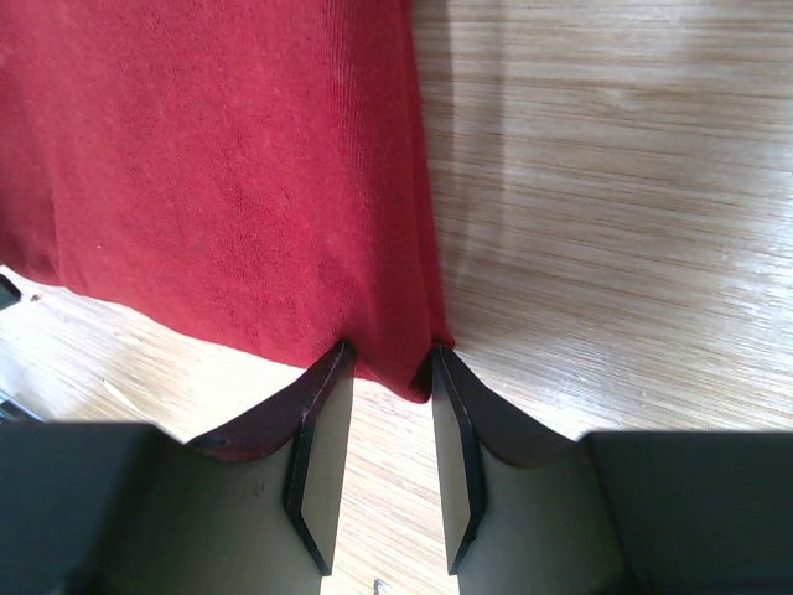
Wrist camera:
The left/right gap between the gripper fingers and the crimson cloth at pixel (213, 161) measures 0.049 m left.
Ignoring sideways offset, the crimson cloth is ahead of the fingertips along the gripper's pointing direction by 0.033 m.
